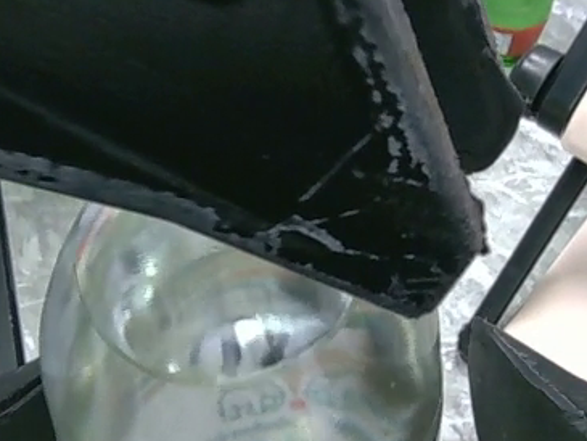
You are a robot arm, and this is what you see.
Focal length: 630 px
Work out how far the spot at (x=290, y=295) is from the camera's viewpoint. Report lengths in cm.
8.8 cm.
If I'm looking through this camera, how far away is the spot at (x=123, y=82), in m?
0.057 m.
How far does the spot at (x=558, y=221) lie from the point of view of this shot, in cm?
35.7 cm.
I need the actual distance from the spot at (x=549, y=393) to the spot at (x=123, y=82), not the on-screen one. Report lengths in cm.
7.7 cm.
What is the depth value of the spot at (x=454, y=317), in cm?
41.5 cm.
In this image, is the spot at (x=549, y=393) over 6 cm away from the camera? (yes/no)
Yes.
